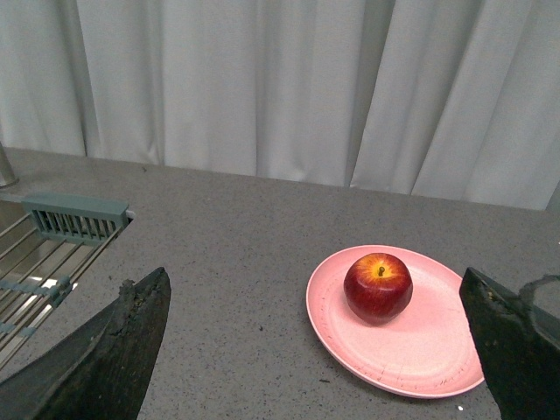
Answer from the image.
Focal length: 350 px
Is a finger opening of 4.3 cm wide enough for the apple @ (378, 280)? nope
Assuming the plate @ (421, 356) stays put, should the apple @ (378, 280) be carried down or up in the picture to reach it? down
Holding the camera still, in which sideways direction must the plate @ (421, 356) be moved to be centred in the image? left
